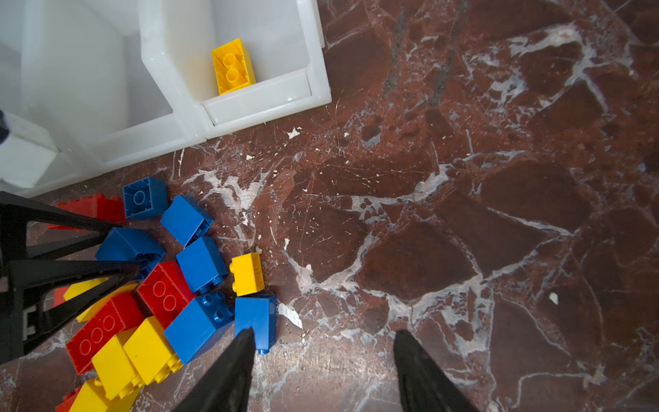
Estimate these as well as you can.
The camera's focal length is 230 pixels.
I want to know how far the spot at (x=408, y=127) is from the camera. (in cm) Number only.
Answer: 21
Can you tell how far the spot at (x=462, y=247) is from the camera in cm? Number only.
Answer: 19
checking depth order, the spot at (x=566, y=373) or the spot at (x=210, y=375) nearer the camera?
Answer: spot at (x=210, y=375)
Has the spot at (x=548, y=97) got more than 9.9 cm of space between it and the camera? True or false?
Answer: True
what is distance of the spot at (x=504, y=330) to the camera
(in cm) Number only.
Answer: 17
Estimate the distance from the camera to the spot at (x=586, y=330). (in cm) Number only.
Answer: 16
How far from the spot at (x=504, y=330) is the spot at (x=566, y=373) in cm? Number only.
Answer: 4
